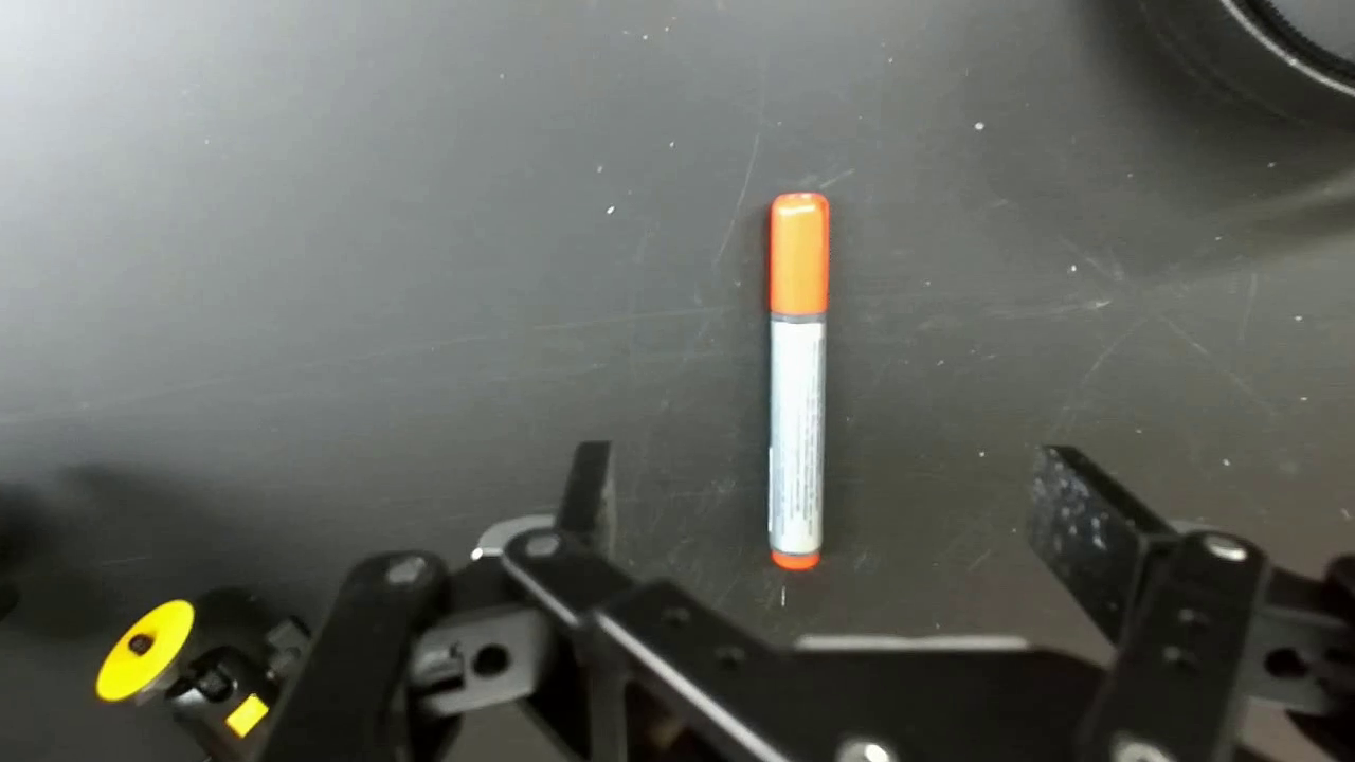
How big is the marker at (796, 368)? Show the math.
True size: about 13.1 cm
Opposite edges: (793, 569), (800, 193)
Size in pixels = sqrt((800 - 793)^2 + (569 - 193)^2) = 376 px
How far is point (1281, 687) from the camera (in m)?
0.115
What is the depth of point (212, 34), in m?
0.228
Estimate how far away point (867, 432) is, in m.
0.279
